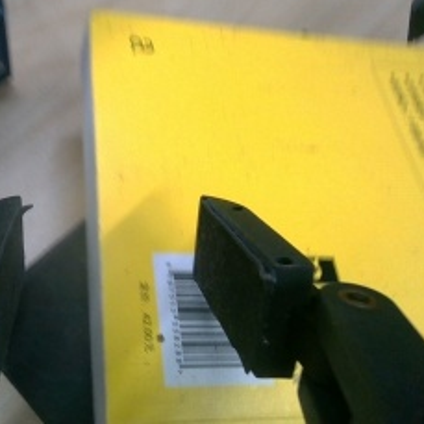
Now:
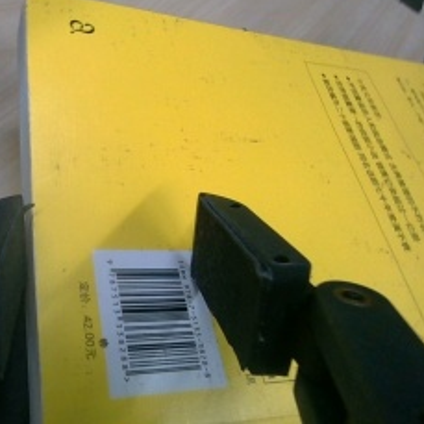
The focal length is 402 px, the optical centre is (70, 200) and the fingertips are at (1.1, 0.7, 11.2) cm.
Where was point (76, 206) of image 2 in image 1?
[137, 216]
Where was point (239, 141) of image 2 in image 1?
[296, 148]
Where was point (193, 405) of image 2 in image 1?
[239, 398]
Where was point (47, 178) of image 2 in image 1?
[111, 187]
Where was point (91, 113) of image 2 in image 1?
[150, 130]
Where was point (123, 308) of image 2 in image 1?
[179, 307]
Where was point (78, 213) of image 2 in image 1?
[138, 223]
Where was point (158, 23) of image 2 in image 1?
[215, 33]
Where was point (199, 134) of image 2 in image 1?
[255, 142]
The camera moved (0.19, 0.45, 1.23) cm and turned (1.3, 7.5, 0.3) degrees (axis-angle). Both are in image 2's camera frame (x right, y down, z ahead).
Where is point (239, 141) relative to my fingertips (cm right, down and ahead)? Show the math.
In image 1: (296, 148)
Lens distortion: small
Corrected for the turn = (296, 148) rotated by (-1.3, -7.5, -0.3) degrees = (230, 159)
Disparity in y = 159 - 141 = 18 px
Pixels from centre = 159 - 200 = -41 px
Depth = (focal length × move down - pixels from centre × move ahead) / disparity = (402 × 0.45 - (-41) × 1.23) / 18 = (180.9 - (-50.43)) / 18 = 231.33 / 18 = 12.9 cm
Right of the camera = (x - centre x) × depth / focal length = (239 - 70) × 12.9 / 402 = 5.4 cm
Down from the camera = (y - centre y) × depth / focal length = (141 - 200) × 12.9 / 402 = -1.9 cm
From the fingertips = (right, down, depth) - fingertips = (5.4, -1.9, 12.9) - (1.1, 0.7, 11.2) = (4.3, -2.6, 1.7) cm
Between the fingers? no
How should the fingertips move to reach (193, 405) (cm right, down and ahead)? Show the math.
In image 1: (239, 398)
Lens distortion: small, but there's too little parallax to triangulate reliably
Depth ≈ 8.0 cm
Right of the camera = (x - centre x) × depth / focal length = (193 - 70) × 8.0 / 402 = 2.4 cm
Down from the camera = (y - centre y) × depth / focal length = (405 - 200) × 8.0 / 402 = 4.1 cm
From the fingertips = (right, down, depth) - fingertips = (2.4, 4.1, 8.0) - (1.1, 0.7, 11.2) = (1.3, 3.4, -3.2) cm
Between the fingers? no
